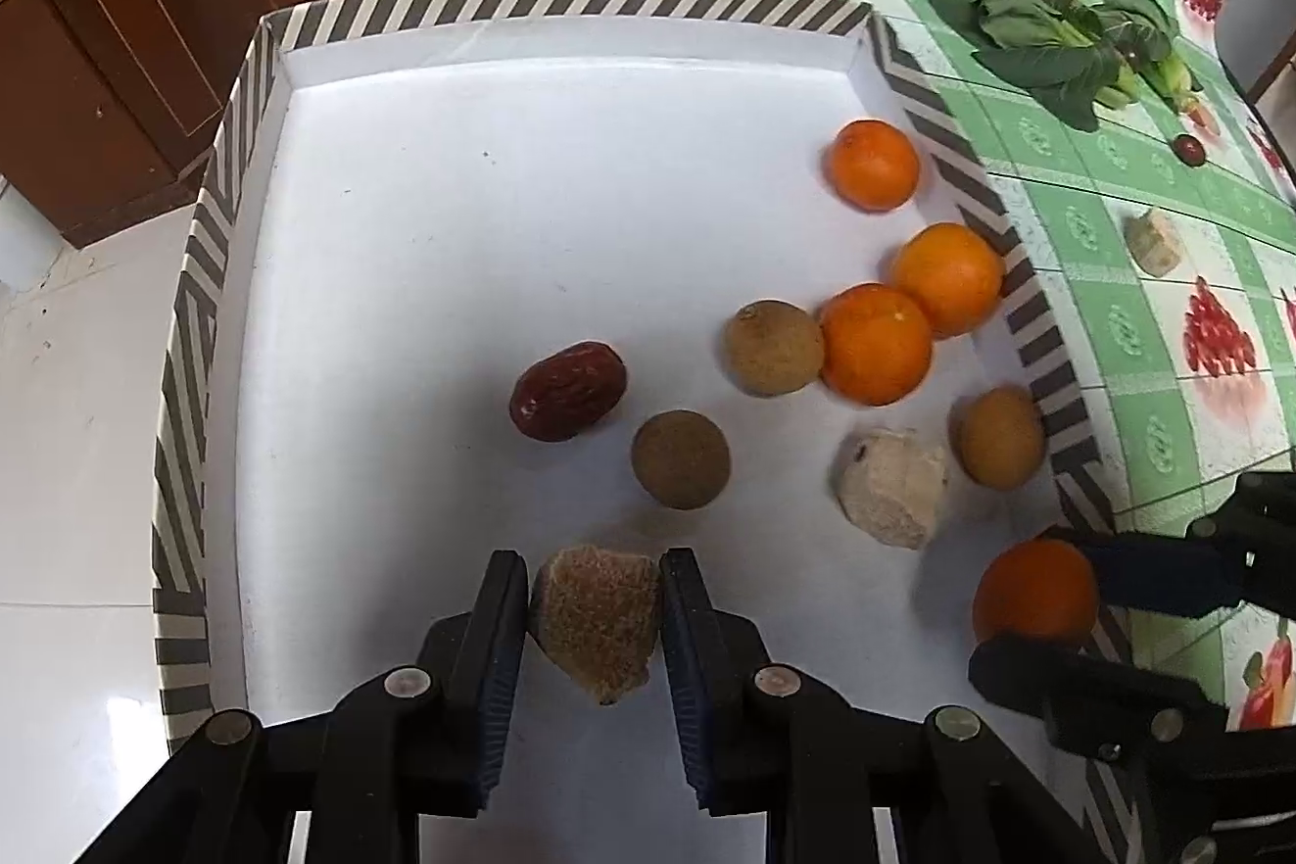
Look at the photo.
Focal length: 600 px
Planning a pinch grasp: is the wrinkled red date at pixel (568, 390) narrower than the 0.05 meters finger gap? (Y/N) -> Y
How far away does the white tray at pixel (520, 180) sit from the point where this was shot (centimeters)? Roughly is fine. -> around 17 centimeters
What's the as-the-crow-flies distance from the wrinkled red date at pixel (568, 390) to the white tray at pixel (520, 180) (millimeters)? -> around 76 millimeters
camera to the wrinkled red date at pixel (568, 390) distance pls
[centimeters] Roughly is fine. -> around 13 centimeters
